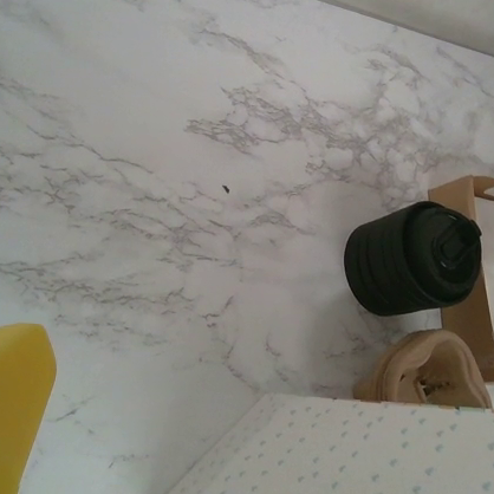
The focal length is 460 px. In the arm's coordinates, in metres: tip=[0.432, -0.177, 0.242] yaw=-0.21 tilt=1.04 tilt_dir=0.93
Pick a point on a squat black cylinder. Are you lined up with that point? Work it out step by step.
Squat black cylinder: pixel (413, 260)
Spot straight below the gripper: (65, 376)
Error right in the picture ≈ 0.224 m
Error up in the picture ≈ 0.090 m
Picture right, in the arm's axes = (cos(yaw), sin(yaw)) = (cos(-0.21), sin(-0.21)) = (0.978, -0.208)
Picture up, in the arm's axes = (-sin(yaw), cos(yaw)) = (0.208, 0.978)
Move = error right · picture right + error up · picture up = 0.224 · (0.978, -0.208) + 0.090 · (0.208, 0.978) = (0.238, 0.041) m
Target = tip + move = (0.432, -0.177) + (0.238, 0.041) = (0.670, -0.136) m
Distance to move = √(0.238² + 0.041²) = 0.242 m
Lined up (within 0.02 m)? 0.242 ≥ 0.02, so no
